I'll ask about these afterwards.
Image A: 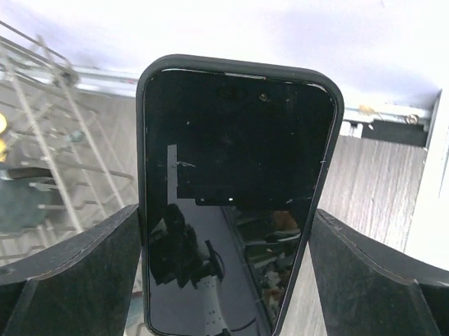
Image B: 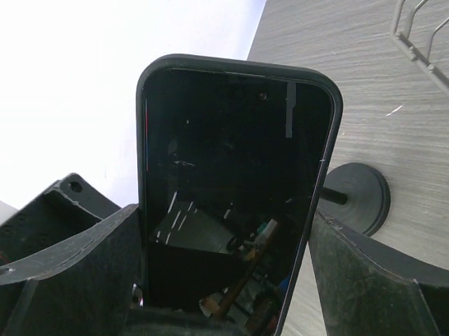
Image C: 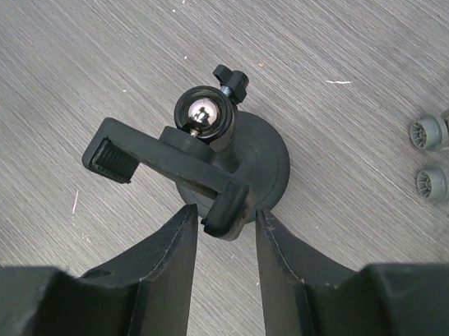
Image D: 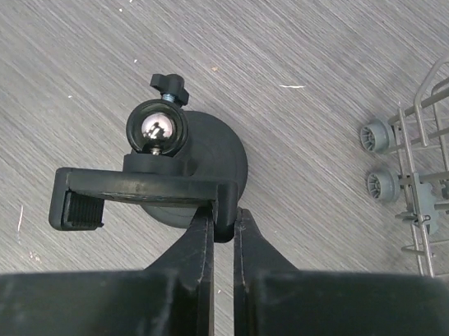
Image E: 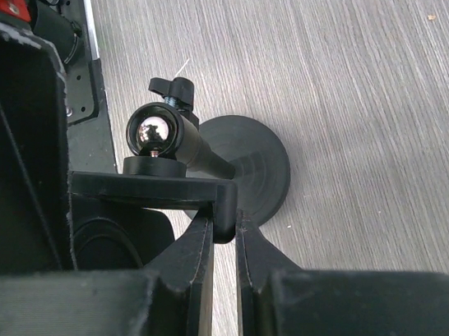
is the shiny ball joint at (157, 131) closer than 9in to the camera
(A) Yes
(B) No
(A) Yes
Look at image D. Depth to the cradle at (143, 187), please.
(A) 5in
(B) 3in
(A) 5in
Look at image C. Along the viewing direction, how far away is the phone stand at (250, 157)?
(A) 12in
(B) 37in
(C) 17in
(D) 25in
(A) 12in
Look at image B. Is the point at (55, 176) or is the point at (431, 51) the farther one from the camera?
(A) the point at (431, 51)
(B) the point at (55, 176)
(B) the point at (55, 176)
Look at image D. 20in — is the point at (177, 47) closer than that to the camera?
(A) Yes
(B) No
(A) Yes
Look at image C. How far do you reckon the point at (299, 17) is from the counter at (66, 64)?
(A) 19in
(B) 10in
(B) 10in
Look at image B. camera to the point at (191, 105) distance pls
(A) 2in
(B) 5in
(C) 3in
(B) 5in
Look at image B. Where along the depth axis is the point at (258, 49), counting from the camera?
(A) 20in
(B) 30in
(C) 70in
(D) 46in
(B) 30in
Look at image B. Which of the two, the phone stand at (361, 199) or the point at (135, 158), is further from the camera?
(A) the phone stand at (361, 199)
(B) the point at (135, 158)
(B) the point at (135, 158)
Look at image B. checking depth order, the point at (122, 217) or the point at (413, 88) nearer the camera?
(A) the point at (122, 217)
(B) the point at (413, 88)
(A) the point at (122, 217)
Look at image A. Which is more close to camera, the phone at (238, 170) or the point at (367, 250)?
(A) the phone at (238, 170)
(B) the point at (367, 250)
(B) the point at (367, 250)
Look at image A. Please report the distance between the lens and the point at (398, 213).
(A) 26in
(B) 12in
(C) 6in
(B) 12in
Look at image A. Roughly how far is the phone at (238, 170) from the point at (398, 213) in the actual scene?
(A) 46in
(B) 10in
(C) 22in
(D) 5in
(B) 10in
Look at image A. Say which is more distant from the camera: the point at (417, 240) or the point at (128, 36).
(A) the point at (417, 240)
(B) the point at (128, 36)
(B) the point at (128, 36)
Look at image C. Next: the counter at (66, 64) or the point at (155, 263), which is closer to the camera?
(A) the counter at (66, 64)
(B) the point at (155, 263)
(B) the point at (155, 263)
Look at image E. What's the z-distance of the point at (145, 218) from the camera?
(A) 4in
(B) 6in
(B) 6in
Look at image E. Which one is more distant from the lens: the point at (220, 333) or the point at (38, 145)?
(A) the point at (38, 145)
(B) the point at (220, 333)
(B) the point at (220, 333)
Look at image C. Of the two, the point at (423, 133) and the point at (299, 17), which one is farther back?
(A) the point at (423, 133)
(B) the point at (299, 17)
(B) the point at (299, 17)
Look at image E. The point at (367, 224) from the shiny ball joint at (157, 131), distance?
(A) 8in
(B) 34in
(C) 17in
(A) 8in
